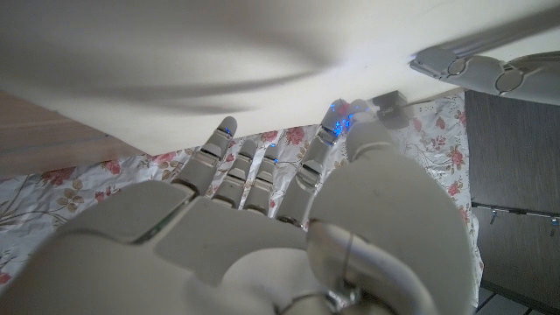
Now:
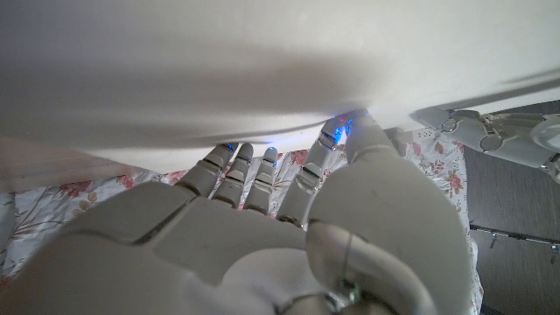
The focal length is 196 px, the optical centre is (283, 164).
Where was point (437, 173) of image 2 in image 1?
[439, 149]
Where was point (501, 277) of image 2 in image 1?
[500, 252]
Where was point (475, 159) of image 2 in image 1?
[477, 136]
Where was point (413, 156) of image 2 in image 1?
[413, 132]
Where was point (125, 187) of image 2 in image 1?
[112, 173]
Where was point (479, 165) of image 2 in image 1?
[480, 142]
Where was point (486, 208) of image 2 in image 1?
[487, 185]
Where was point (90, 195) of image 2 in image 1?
[75, 183]
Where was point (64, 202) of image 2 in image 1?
[47, 191]
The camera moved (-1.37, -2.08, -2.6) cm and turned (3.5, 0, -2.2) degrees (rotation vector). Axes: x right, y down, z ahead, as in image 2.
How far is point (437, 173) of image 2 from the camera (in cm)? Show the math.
Match in image 1: (439, 149)
Lens distortion: small
With the camera's turn undone = (439, 149) rotated by (-3.5, 0, 2.2) degrees = (439, 167)
Disparity in y = 167 − 173 = -6 px, too small to triangulate
Depth by eye ≈ 89.0 cm
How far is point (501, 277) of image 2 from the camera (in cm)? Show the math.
Match in image 1: (500, 252)
Lens distortion: small, but non-square pixels can throw off triangulation
Depth by eye ≈ 177.8 cm
